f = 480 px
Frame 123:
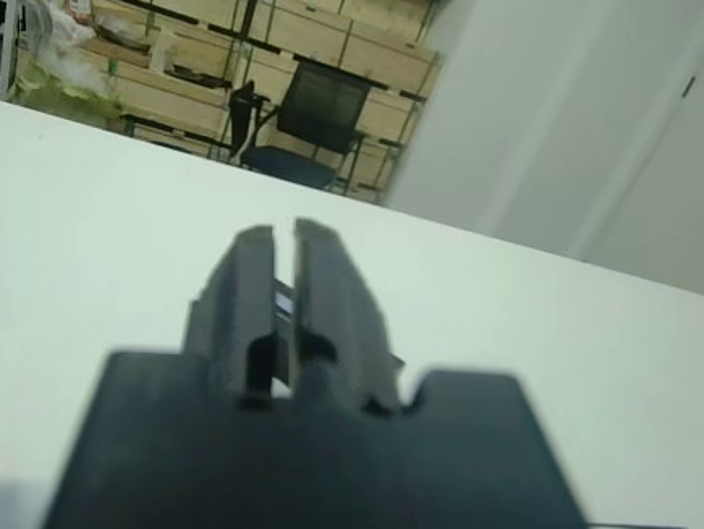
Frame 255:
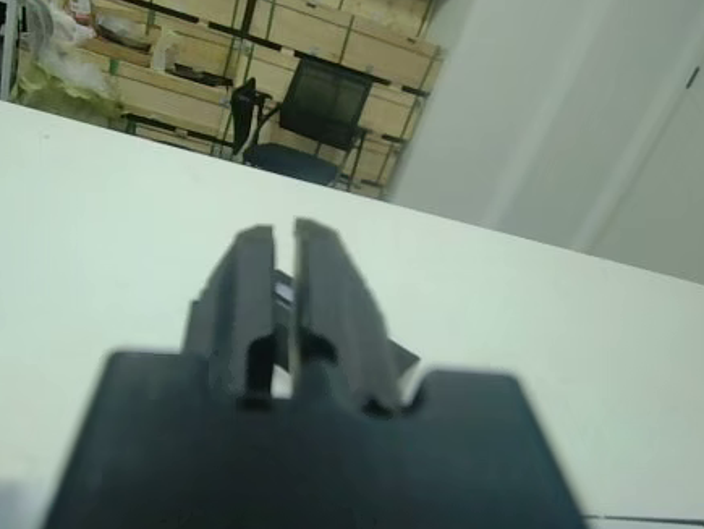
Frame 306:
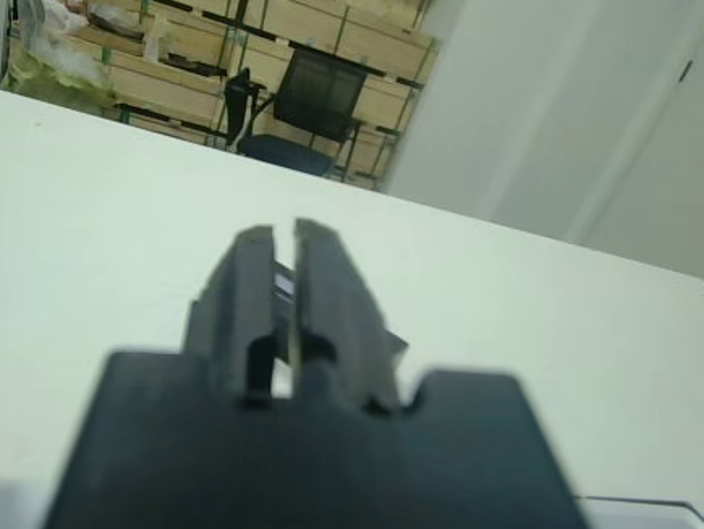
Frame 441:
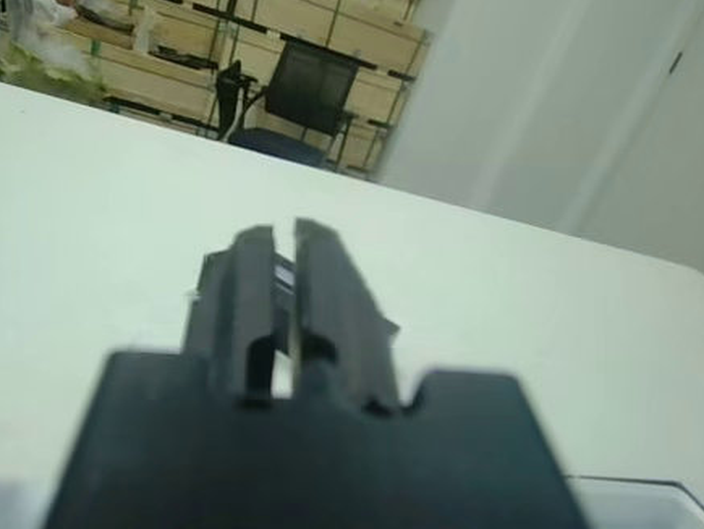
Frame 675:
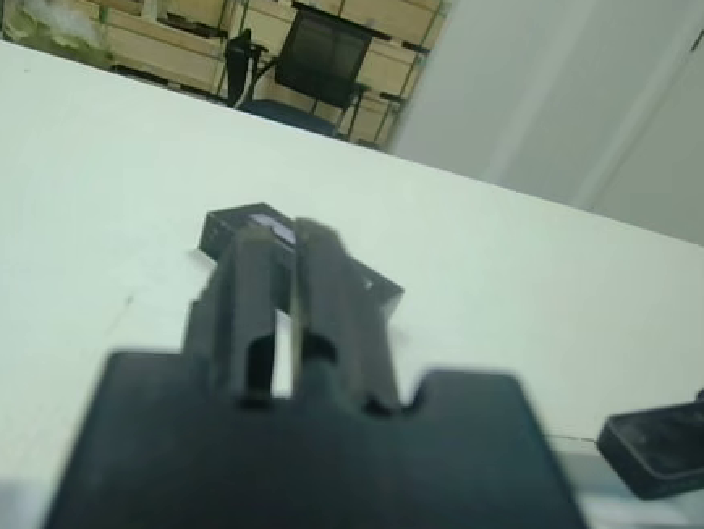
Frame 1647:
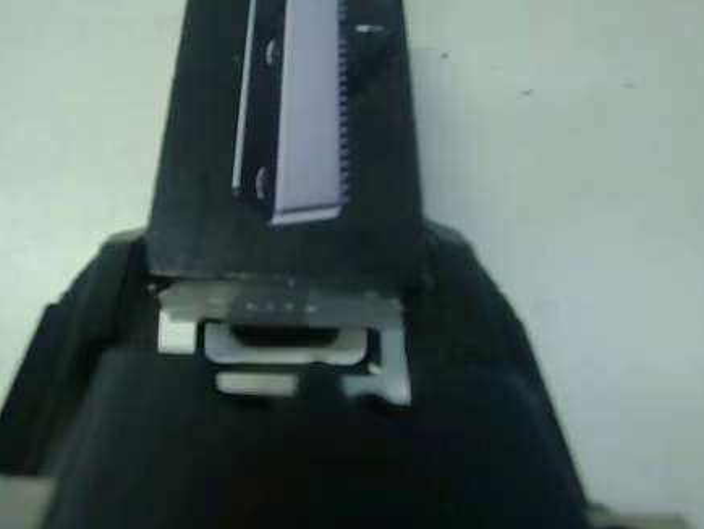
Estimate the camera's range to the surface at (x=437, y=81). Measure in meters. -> 0.177
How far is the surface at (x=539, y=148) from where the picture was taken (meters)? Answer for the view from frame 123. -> 2.952
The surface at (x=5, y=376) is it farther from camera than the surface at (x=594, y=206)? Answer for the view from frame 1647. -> no
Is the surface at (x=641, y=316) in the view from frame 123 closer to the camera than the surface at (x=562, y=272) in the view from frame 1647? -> no
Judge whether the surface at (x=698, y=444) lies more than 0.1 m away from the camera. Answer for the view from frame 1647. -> yes
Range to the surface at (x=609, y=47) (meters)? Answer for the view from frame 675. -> 2.767
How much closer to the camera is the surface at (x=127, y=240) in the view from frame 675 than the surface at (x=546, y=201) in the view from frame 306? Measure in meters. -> 2.842
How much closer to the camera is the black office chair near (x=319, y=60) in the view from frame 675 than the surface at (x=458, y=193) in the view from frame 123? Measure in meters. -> 0.613
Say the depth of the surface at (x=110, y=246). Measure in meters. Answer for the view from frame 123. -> 0.330
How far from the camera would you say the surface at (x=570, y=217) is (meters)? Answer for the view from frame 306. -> 3.140
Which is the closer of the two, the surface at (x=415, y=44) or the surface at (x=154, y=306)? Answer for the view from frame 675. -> surface at (x=154, y=306)
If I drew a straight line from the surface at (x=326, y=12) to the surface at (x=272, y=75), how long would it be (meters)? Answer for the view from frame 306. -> 0.423
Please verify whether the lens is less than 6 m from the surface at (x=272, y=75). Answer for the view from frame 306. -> yes
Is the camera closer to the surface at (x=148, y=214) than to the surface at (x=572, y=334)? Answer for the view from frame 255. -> yes
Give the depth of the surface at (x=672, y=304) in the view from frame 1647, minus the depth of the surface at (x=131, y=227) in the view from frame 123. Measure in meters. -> -0.205
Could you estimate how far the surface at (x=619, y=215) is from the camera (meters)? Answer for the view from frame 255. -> 3.014
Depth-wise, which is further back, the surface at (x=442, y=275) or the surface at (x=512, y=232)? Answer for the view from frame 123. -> surface at (x=512, y=232)
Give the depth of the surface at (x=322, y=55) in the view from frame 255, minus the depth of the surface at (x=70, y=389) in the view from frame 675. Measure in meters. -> 2.498
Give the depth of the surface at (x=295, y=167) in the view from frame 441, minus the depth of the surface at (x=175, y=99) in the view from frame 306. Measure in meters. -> -1.853
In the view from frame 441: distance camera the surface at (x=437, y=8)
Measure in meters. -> 2.817
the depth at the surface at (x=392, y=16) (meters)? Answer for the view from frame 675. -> 2.702
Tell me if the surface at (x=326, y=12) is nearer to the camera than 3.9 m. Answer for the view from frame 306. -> yes
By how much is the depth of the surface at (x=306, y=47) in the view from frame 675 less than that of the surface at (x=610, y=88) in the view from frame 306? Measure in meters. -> 0.445
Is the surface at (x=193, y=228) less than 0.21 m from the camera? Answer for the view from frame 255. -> no
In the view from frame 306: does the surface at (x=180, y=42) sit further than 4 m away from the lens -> no
